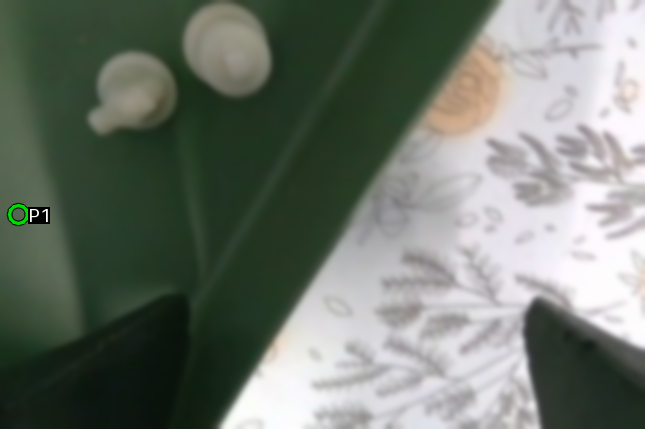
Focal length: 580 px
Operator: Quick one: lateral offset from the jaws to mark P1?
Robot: Left: 8.6 cm.
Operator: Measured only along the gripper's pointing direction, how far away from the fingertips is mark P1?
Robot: Approximately 1.6 cm.
